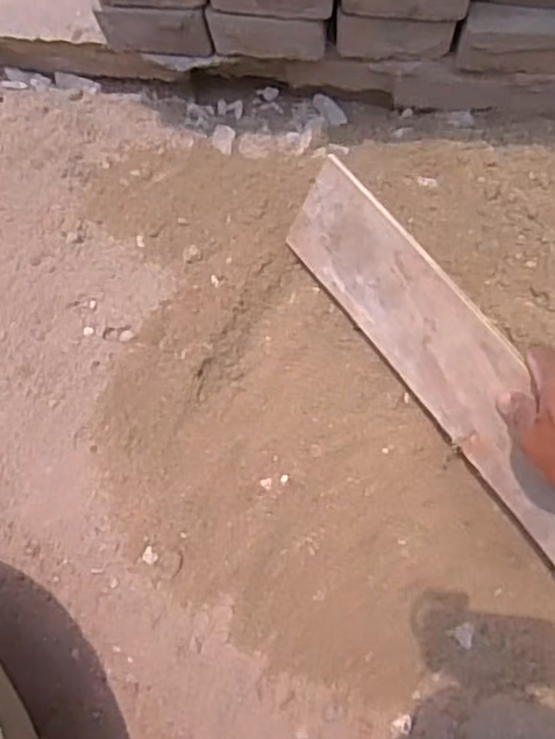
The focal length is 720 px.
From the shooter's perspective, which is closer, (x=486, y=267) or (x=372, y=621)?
(x=372, y=621)

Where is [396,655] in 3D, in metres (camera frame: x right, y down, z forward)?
(0.093, 0.224, 0.570)

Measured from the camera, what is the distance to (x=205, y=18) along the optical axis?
62.6 centimetres

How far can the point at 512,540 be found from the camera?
589mm

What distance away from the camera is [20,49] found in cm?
72.0

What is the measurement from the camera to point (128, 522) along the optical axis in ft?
2.027

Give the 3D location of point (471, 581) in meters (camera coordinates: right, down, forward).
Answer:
(0.154, 0.168, 0.578)

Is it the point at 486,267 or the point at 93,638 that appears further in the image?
the point at 486,267

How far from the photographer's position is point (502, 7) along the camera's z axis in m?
0.587

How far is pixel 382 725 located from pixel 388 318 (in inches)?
12.54

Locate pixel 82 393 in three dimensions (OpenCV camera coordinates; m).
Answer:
(-0.181, 0.022, 0.663)

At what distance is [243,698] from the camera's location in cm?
57.3

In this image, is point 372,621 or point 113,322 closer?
point 372,621

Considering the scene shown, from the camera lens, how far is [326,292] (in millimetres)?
657

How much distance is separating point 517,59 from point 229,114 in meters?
0.284

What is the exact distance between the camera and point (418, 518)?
59.6 centimetres

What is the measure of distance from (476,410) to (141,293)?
0.332m

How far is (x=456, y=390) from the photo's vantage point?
0.562 metres

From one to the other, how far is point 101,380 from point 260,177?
250 mm

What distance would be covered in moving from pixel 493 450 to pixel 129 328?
0.345 meters

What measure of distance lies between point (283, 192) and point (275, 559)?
13.48 inches
